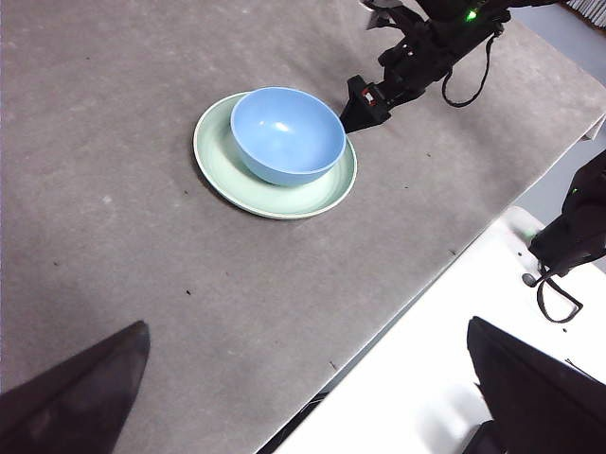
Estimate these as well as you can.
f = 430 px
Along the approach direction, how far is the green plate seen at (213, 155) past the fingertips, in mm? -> 402
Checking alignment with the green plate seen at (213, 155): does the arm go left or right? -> left
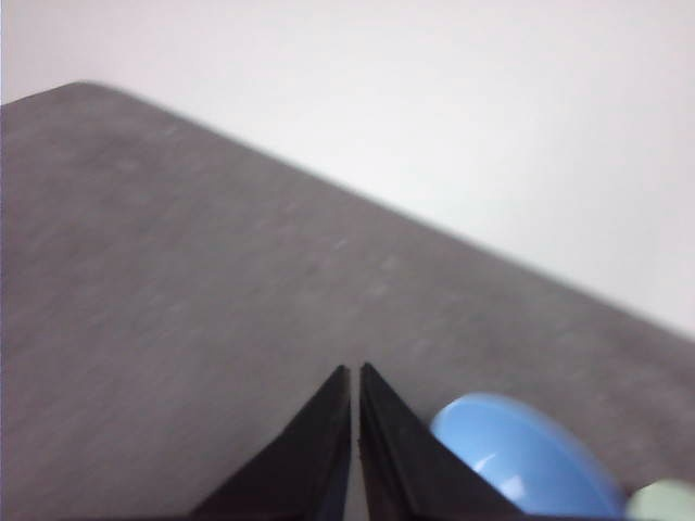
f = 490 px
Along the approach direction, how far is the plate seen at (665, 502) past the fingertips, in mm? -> 200
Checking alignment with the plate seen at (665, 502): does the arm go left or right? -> right
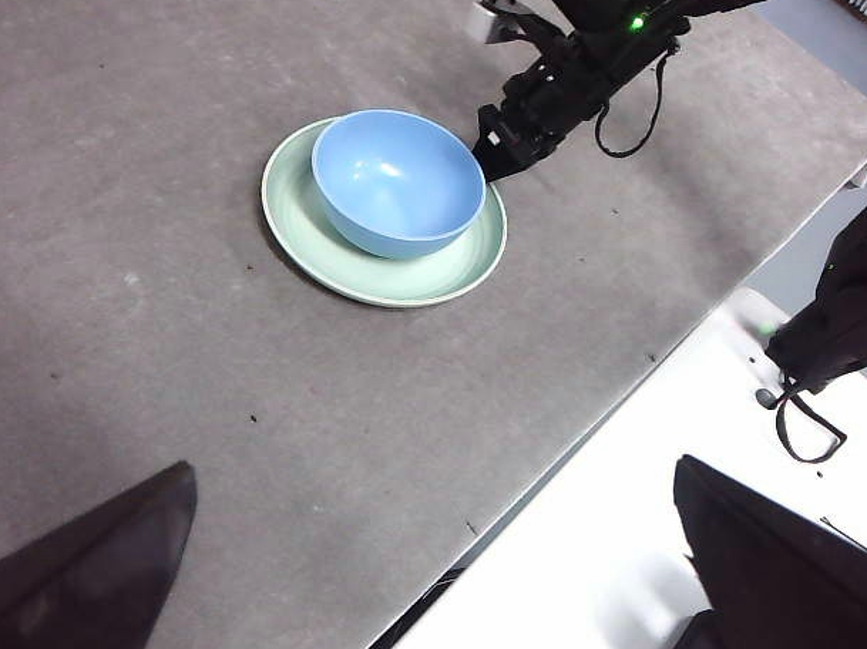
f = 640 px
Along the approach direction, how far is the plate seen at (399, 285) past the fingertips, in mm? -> 376
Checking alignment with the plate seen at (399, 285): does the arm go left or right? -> left
